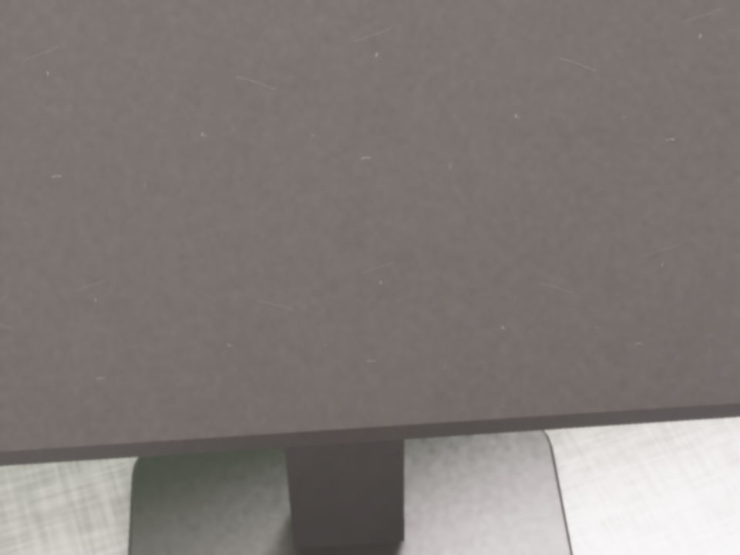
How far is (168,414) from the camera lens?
670mm

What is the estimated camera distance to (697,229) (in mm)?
612

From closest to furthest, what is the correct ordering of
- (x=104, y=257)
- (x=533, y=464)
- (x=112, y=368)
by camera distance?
(x=104, y=257) < (x=112, y=368) < (x=533, y=464)

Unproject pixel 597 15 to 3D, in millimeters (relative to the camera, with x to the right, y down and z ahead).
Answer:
(78, -91, 534)

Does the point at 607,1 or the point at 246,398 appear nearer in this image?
the point at 607,1

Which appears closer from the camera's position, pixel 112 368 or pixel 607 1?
pixel 607 1

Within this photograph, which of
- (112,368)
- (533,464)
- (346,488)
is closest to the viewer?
(112,368)

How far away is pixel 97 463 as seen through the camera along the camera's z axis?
0.82 m

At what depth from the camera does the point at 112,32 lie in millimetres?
525

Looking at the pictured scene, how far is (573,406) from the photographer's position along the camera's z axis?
686 mm

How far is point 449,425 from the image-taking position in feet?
2.26

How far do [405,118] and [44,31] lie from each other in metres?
0.13

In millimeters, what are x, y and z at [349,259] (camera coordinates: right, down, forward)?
(-8, -7, 610)

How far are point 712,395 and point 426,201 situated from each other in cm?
18.2

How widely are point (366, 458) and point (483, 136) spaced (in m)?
0.21

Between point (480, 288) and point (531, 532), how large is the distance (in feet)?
0.63

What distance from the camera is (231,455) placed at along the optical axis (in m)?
0.81

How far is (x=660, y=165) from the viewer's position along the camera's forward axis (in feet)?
1.92

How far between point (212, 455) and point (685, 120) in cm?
34.4

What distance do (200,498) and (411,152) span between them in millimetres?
287

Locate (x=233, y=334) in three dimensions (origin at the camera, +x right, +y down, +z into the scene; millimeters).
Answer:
(-56, 24, 637)

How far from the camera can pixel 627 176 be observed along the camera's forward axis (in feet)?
1.93

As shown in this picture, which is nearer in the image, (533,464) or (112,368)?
(112,368)
